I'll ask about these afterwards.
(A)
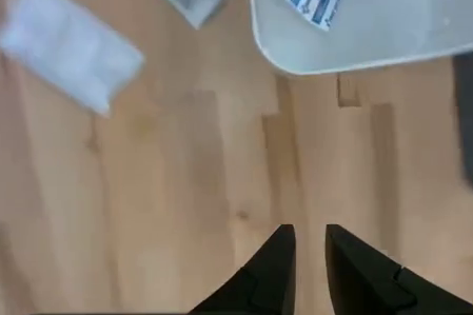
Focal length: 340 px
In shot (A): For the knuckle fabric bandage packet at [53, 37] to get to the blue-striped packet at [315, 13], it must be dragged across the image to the right.
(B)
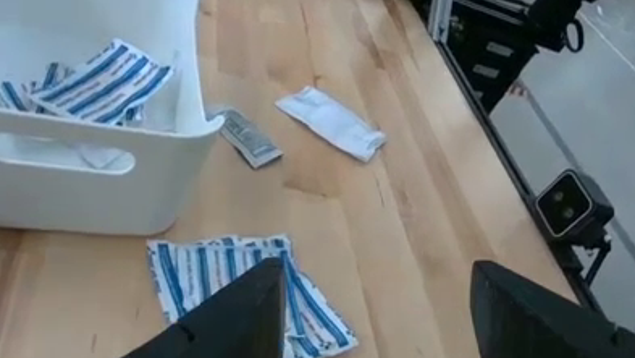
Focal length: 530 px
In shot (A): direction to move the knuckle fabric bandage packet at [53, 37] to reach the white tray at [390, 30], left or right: right
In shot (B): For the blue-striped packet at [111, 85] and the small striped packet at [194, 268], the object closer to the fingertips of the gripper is the small striped packet.
